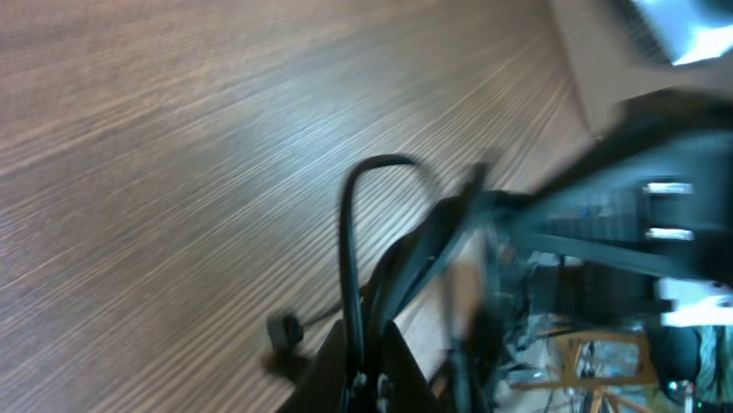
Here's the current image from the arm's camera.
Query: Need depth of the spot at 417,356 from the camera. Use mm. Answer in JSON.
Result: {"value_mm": 363}
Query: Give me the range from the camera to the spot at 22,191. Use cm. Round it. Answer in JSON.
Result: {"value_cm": 18}
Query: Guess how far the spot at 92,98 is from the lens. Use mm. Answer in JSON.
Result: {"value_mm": 206}
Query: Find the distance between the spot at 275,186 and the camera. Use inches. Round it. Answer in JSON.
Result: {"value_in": 11}
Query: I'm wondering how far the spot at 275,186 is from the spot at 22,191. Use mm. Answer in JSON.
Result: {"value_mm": 141}
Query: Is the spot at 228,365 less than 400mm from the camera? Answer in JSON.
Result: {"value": true}
